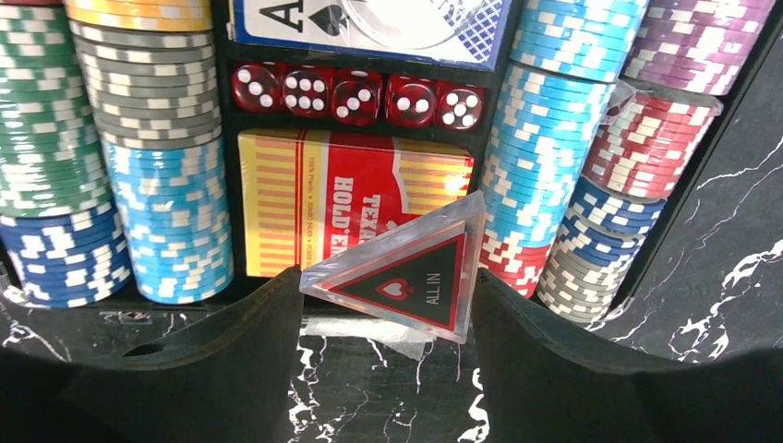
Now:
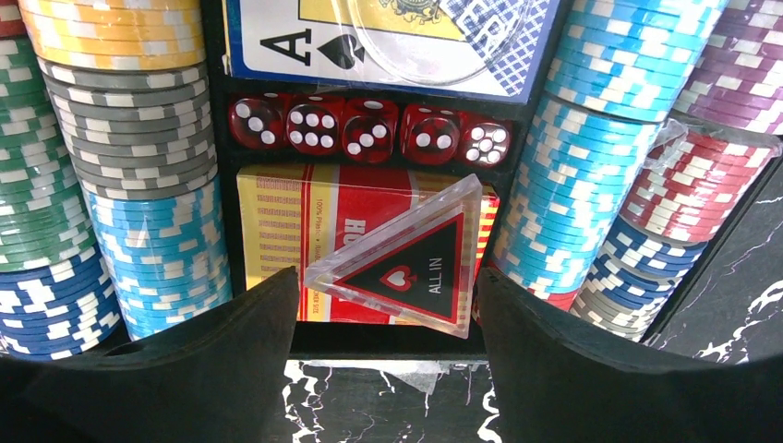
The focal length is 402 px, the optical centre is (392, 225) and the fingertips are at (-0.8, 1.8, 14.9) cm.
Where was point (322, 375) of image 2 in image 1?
[317, 347]
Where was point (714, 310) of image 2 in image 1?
[689, 285]
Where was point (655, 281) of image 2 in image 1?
[620, 238]
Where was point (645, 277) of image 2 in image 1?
[611, 234]
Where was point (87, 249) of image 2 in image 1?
[104, 203]
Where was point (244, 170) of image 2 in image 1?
[244, 131]
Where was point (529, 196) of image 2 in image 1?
[500, 155]
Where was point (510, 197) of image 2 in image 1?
[484, 160]
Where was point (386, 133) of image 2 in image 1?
[370, 97]
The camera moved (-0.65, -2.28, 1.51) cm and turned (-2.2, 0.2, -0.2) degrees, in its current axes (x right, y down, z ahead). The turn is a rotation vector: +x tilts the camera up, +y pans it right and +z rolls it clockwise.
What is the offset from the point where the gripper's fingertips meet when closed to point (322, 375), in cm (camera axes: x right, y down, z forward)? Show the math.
In image 1: (317, 347)
Lens distortion: small
Without the rotation = (317, 347) rotated by (2.2, -0.2, 0.2) degrees = (316, 330)
Disparity in y = 330 - 375 = -45 px
Pixels from centre = 330 - 225 = 105 px
Depth = (focal length · move down - pixels from centre · move ahead) / disparity = (402 · (-2.28) - 105 · 1.51) / (-45) = (-916.56 - 158.55) / (-45) = -1075.11 / (-45) = 23.9 cm
Right of the camera = (x - centre x) · depth / focal length = (322 - 392) · 23.9 / 402 = -4.2 cm
Down from the camera = (y - centre y) · depth / focal length = (375 - 225) · 23.9 / 402 = 8.9 cm
Offset = (right, down, depth) - fingertips = (-4.2, 8.9, 23.9) - (-0.8, 1.8, 14.9) = (-3.4, 7.1, 9.0) cm
Between the fingers? no
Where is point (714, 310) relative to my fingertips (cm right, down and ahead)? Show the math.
In image 1: (689, 285)
Lens distortion: small
Without the rotation = (689, 285) rotated by (2.2, -0.2, 0.2) degrees = (685, 270)
Disparity in y = 270 - 310 = -40 px
Pixels from centre = 270 - 225 = 45 px
Depth = (focal length · move down - pixels from centre · move ahead) / disparity = (402 · (-2.28) - 45 · 1.51) / (-40) = (-916.56 - 67.95) / (-40) = -984.51 / (-40) = 24.6 cm
Right of the camera ≈ 20.0 cm
Down from the camera ≈ 5.3 cm
Offset = (right, down, depth) - fingertips = (20.0, 5.3, 24.6) - (-0.8, 1.8, 14.9) = (20.8, 3.5, 9.7) cm
Between the fingers? no
